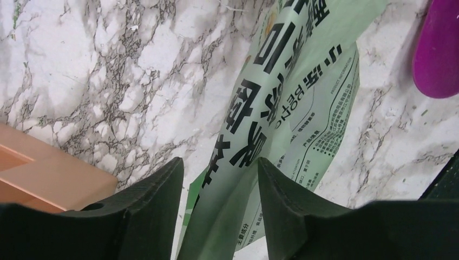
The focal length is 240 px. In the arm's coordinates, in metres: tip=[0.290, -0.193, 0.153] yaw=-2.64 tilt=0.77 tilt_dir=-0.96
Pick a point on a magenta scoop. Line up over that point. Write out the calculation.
Magenta scoop: at (435, 60)
Spot straight below the gripper: (220, 162)
Offset right in the picture ≈ 0.204 m
Offset up in the picture ≈ 0.082 m
Picture right, in the arm's axes = (cos(yaw), sin(yaw)) = (cos(-2.64), sin(-2.64)) = (-0.877, -0.481)
Picture up, in the arm's axes = (-sin(yaw), cos(yaw)) = (0.481, -0.877)
Move = offset right × picture right + offset up × picture up = 0.204 × (-0.877, -0.481) + 0.082 × (0.481, -0.877) = (-0.139, -0.170) m
New position = tip + move = (0.290, -0.193) + (-0.139, -0.170) = (0.151, -0.363) m
Distance to move = √((-0.139)² + (-0.170)²) = 0.220 m
Lined up before moving (within 0.02 m)? 0.220 ≥ 0.02, so no
